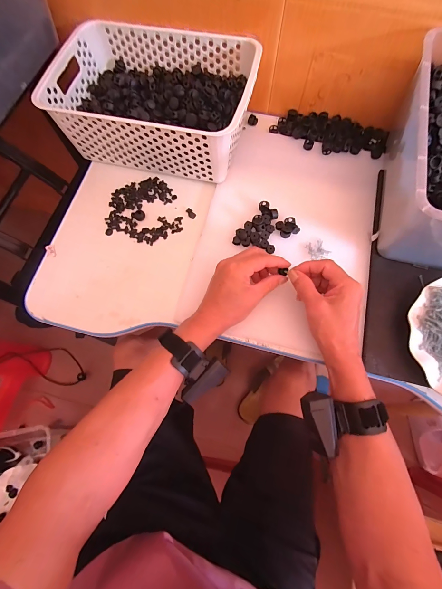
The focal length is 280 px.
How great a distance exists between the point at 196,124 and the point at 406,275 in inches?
15.07

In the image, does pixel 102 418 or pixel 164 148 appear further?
pixel 164 148

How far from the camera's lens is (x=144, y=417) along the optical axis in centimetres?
31.1

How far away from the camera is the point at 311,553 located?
44.4 cm

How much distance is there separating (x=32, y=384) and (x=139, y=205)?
2.813 feet

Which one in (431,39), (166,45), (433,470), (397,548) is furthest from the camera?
(433,470)

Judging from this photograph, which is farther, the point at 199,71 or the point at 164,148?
the point at 199,71

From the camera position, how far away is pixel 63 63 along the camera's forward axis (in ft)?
1.456

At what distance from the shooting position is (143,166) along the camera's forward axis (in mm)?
486

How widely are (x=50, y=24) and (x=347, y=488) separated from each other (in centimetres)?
78.1

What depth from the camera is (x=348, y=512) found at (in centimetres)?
31.2

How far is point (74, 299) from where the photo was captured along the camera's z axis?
1.398 ft

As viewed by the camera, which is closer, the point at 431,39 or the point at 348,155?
the point at 431,39

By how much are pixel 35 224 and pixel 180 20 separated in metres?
0.549

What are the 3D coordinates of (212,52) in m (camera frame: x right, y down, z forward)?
(-0.014, -0.399, 0.463)

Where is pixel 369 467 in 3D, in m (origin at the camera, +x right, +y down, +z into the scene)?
(0.161, 0.188, 0.306)

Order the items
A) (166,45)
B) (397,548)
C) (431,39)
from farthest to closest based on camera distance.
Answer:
1. (166,45)
2. (431,39)
3. (397,548)

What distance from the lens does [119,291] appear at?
1.434ft

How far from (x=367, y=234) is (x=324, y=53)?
0.945 feet

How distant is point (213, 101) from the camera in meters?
0.457

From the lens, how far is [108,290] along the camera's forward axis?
437 mm

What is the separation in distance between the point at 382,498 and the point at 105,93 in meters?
0.706

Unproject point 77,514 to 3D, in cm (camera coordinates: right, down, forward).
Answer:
(-12.8, 19.6, 25.0)
